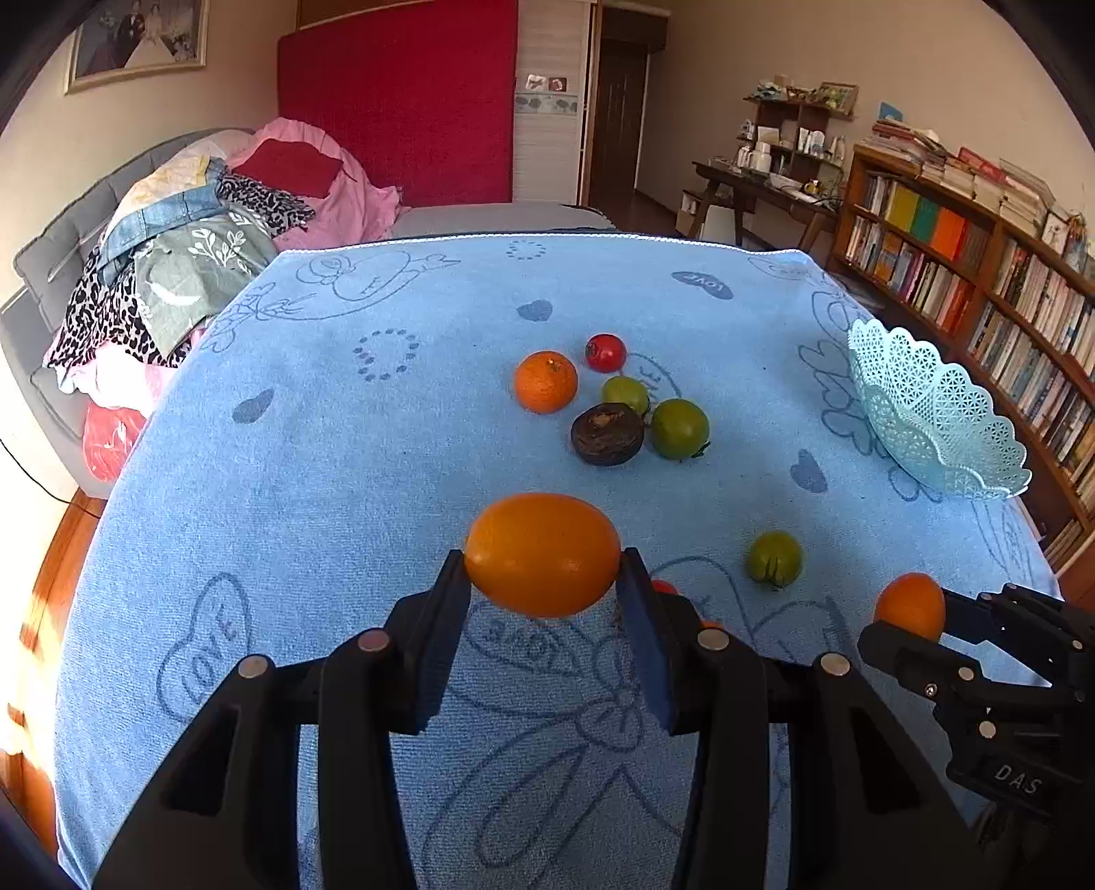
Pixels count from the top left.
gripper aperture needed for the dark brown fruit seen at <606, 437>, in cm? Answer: 4.0 cm
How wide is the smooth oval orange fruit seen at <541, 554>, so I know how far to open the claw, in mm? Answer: 42 mm
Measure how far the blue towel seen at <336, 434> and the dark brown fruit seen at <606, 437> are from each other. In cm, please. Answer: 16.0 cm
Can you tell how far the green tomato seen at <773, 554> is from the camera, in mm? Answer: 176 mm
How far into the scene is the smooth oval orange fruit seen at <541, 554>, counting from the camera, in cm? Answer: 10.4 cm
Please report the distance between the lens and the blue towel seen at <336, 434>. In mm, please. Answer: 234 mm
